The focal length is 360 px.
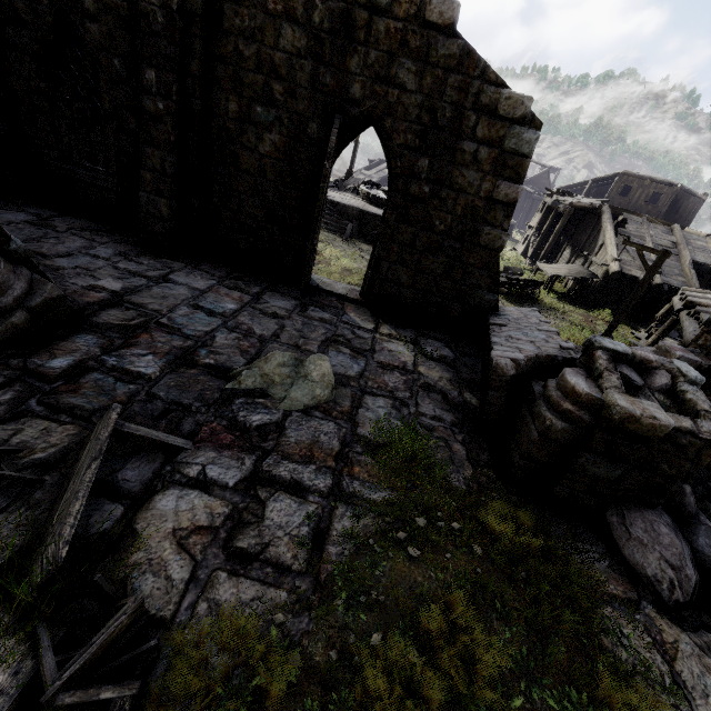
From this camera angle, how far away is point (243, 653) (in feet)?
8.95

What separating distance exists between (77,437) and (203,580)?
2263 mm

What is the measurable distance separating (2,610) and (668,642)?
20.0ft

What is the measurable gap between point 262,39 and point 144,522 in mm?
8619

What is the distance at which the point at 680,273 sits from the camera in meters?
21.8

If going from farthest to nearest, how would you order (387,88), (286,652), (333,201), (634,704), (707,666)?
(333,201), (387,88), (707,666), (634,704), (286,652)

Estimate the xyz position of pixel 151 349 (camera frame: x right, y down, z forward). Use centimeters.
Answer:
(-320, -10, 557)

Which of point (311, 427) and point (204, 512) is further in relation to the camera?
point (311, 427)

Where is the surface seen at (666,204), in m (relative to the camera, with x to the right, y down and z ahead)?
(27.19, -13.18, 31.12)

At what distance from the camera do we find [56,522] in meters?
2.87

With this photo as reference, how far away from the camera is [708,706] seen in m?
3.38

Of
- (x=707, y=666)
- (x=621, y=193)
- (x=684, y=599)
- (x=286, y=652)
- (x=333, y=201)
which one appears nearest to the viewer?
(x=286, y=652)

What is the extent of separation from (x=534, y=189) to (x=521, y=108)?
4638cm

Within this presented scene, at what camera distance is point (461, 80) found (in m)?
6.79

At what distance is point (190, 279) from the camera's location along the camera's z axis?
790 cm

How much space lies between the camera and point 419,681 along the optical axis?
2822 mm

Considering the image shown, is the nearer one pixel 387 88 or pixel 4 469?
pixel 4 469

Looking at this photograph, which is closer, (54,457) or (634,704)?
(634,704)

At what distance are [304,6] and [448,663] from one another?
9.94 meters

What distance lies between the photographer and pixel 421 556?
377cm

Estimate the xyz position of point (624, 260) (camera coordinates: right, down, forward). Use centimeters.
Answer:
(1645, -580, 2170)

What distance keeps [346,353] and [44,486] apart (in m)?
4.73

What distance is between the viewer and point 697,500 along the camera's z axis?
222 inches
